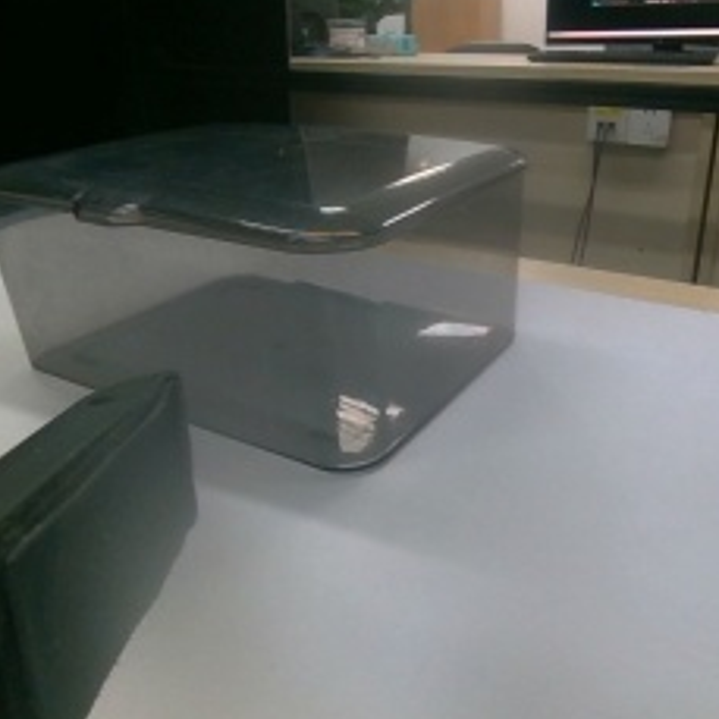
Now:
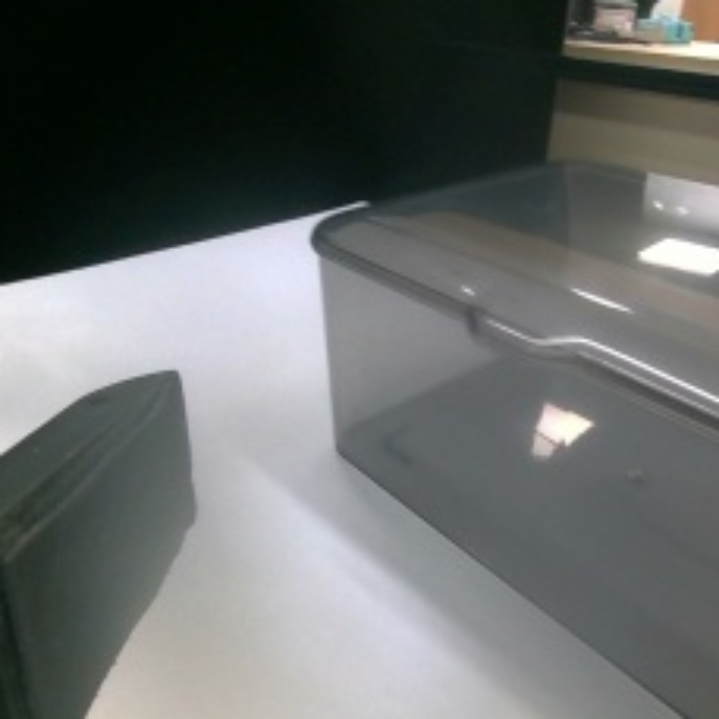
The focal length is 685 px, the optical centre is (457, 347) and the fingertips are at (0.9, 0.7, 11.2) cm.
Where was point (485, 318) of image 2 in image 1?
[84, 207]
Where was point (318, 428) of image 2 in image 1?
[19, 357]
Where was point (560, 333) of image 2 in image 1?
[131, 201]
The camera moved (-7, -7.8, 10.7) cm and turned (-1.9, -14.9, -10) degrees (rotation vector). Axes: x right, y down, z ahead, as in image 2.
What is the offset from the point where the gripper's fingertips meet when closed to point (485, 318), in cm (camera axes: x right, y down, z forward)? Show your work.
Same point in image 1: (84, 207)
Lens distortion: small
Without the rotation = (84, 207) rotated by (1.9, 14.9, 10) degrees = (316, 154)
Parallax in x = 316 − 485 = -169 px
Pixels from centre = 316 − 457 = -141 px
Depth = (focal length × move right − pixels from centre × move ahead) / parallax = (685 × (-7) − (-141) × 10.7) / (-169) = (-4795 − (-1508.7)) / (-169) = -3286.3 / (-169) = 19.4 cm
Right of the camera = (x − centre x) × depth / focal length = (485 − 457) × 19.4 / 685 = 0.8 cm
Down from the camera = (y − centre y) × depth / focal length = (318 − 347) × 19.4 / 685 = -0.8 cm
From the fingertips = (right, down, depth) − fingertips = (0.8, -0.8, 19.4) − (0.9, 0.7, 11.2) = (-0.1, -1.5, 8.2) cm
Would the fingertips close on that exact spot? no
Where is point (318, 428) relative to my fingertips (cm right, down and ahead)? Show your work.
Same point in image 1: (19, 357)
Lens distortion: small
Without the rotation = (19, 357) rotated by (1.9, 14.9, 10) degrees = (243, 281)
Parallax in y = 281 − 428 = -147 px
Pixels from centre = 281 − 347 = -66 px
Depth = (focal length × move down − pixels from centre × move ahead) / parallax = (685 × (-7.8) − (-66) × 10.7) / (-147) = (-5343 − (-706.2)) / (-147) = -4636.8 / (-147) = 31.5 cm
Right of the camera = (x − centre x) × depth / focal length = (318 − 457) × 31.5 / 685 = -6.4 cm
Down from the camera = (y − centre y) × depth / focal length = (428 − 347) × 31.5 / 685 = 3.7 cm
From the fingertips = (right, down, depth) − fingertips = (-6.4, 3.7, 31.5) − (0.9, 0.7, 11.2) = (-7.3, 3.0, 20.3) cm
Would the fingertips close on that exact spot? no
